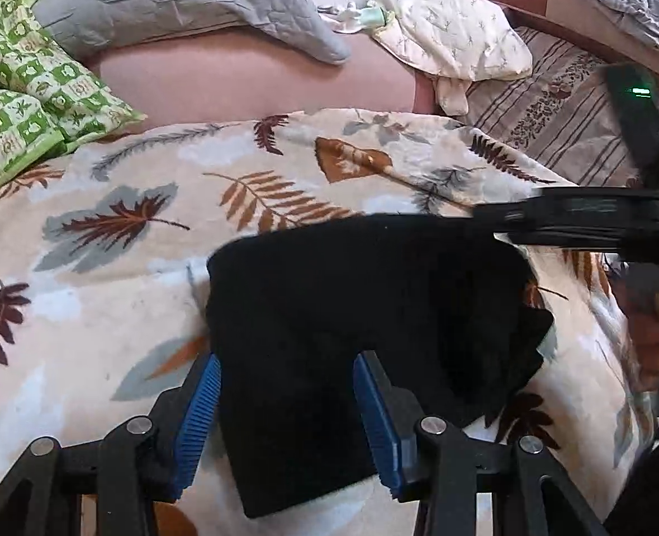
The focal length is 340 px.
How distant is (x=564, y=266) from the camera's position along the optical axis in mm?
331

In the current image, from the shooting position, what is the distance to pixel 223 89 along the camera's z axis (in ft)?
1.717

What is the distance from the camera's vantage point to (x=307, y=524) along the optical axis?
13.4 centimetres

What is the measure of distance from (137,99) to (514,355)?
0.618m

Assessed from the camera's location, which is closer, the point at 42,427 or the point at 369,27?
the point at 42,427

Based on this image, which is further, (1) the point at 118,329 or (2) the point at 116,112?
(2) the point at 116,112

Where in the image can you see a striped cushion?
(572, 115)

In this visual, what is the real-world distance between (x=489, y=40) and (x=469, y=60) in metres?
0.073

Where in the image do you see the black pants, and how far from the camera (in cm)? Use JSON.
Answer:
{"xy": [348, 328], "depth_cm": 18.5}

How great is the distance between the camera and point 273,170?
40.0 centimetres

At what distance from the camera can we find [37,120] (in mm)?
302

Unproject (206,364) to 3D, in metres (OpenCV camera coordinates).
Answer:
(-0.039, 0.031, 0.103)

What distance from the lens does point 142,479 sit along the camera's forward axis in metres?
0.057

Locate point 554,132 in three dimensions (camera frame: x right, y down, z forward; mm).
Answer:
(426, -245, 503)

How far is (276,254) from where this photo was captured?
20.4 centimetres

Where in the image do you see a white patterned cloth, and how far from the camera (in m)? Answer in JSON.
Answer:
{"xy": [454, 32], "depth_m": 0.582}

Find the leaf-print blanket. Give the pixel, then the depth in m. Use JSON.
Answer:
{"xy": [24, 306], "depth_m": 0.185}

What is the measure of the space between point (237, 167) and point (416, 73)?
1.667ft

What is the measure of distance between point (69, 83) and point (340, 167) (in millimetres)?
415

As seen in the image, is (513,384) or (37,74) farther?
(37,74)

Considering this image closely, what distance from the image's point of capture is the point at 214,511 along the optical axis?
130 millimetres
